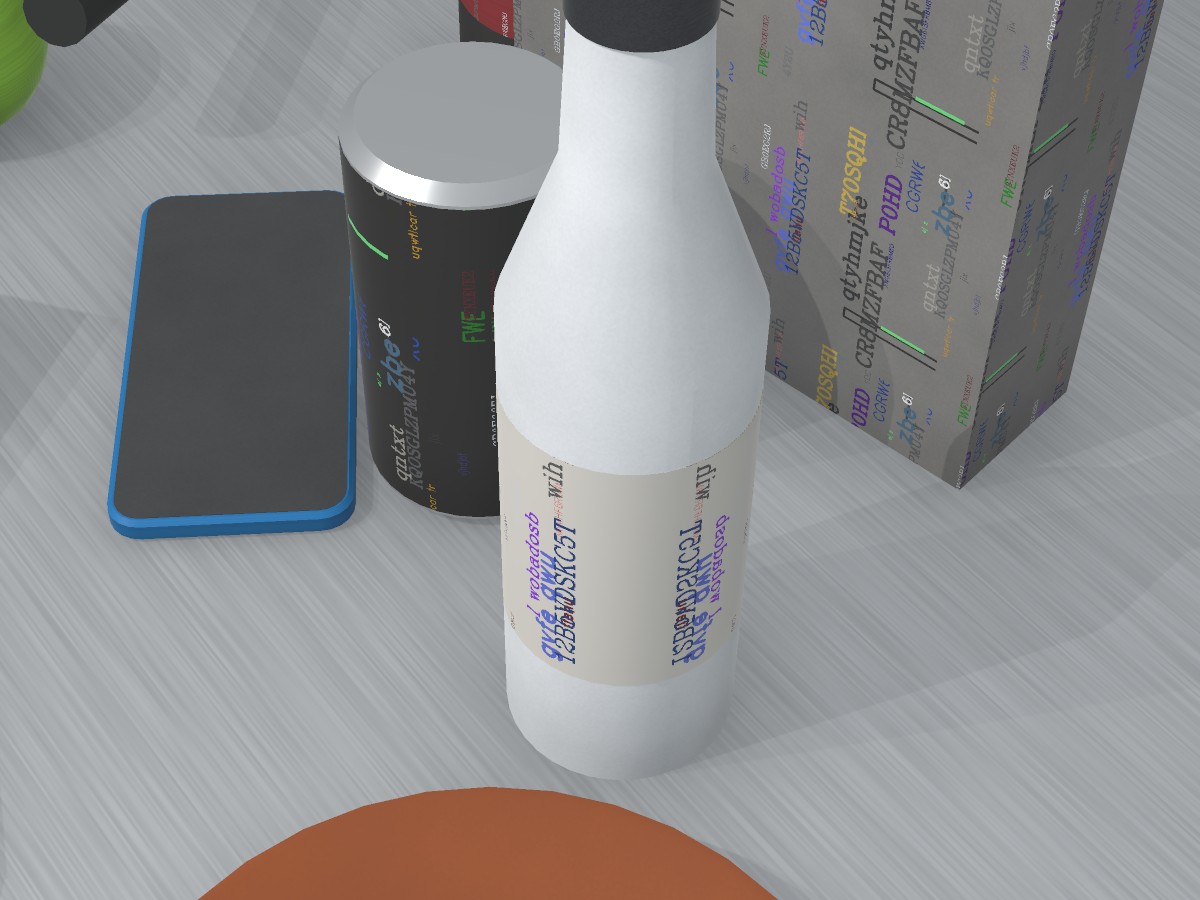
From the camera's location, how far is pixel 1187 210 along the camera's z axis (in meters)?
0.686

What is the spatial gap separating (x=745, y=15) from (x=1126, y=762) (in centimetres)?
22.0

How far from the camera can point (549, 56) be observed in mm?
619

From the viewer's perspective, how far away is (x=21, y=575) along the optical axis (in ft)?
1.876

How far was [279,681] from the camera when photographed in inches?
21.58

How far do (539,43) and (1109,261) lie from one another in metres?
0.198

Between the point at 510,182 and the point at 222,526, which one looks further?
the point at 222,526

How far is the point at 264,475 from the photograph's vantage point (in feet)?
1.928

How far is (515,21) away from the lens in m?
0.622

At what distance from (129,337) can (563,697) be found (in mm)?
202

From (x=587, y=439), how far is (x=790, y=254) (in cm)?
17.2

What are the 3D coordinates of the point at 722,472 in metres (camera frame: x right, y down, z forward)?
(0.027, 0.005, 0.455)

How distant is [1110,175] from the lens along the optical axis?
1.833 feet

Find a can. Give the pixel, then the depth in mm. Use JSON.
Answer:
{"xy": [440, 253], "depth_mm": 511}

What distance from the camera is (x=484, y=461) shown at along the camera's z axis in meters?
0.566

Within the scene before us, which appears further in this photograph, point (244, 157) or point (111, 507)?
point (244, 157)

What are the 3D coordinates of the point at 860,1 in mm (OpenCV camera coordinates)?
(65, -113, 519)

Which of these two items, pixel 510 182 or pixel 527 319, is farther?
pixel 510 182
